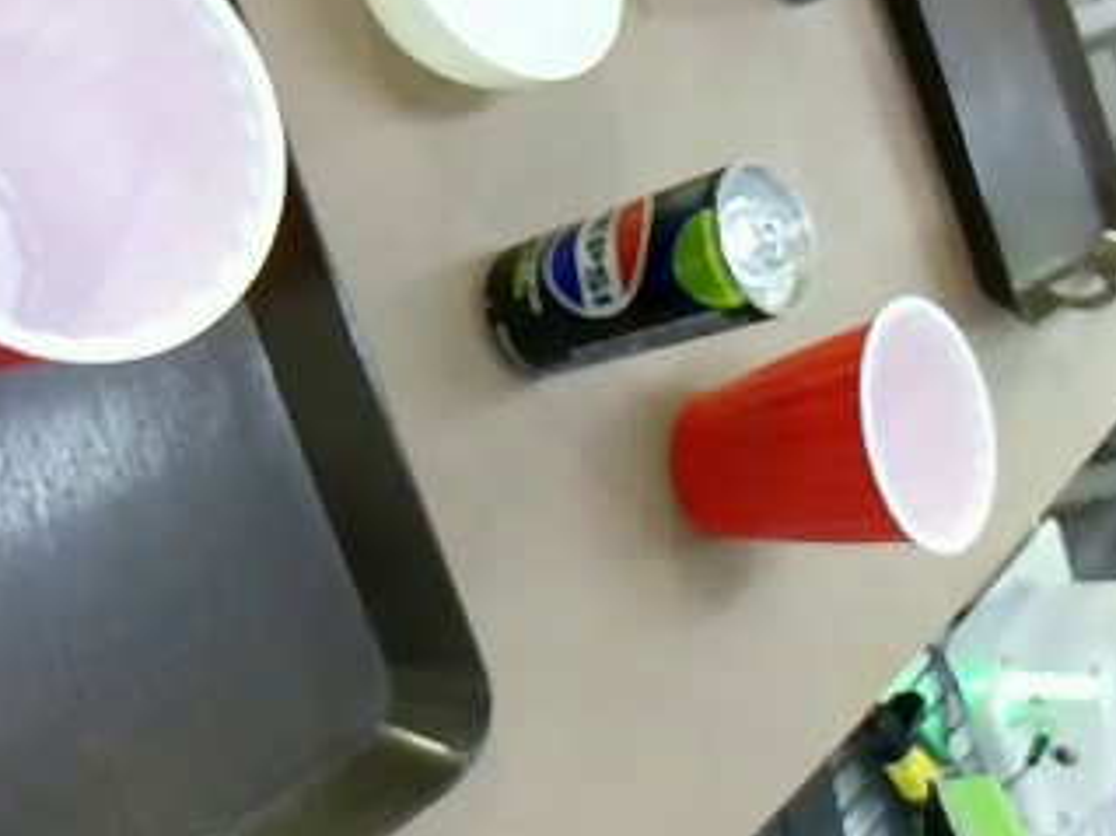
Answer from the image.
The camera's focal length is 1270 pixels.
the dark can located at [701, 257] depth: 15.5 inches
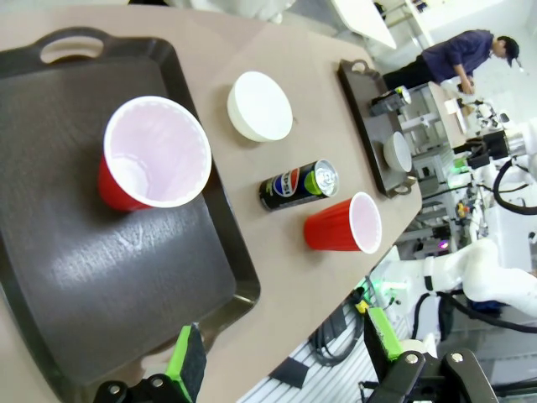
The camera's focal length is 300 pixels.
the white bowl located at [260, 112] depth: 18.4 inches
